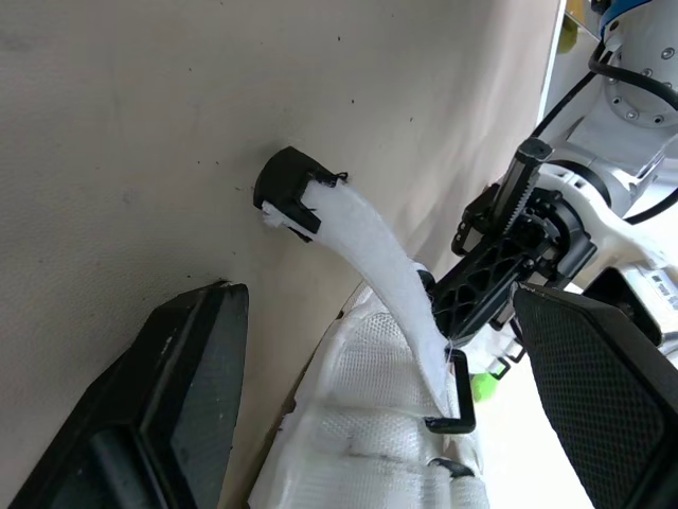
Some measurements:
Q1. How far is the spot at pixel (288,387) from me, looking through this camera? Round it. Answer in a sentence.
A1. The camera is 15 cm from the spot at pixel (288,387).

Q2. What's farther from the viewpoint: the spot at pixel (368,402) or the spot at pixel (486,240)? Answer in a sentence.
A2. My answer is the spot at pixel (486,240).

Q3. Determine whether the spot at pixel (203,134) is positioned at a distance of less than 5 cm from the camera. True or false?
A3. False.

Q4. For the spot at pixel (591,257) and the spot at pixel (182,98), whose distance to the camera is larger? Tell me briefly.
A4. Looks like the spot at pixel (591,257).

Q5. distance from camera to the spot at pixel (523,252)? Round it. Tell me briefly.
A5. About 18 cm.

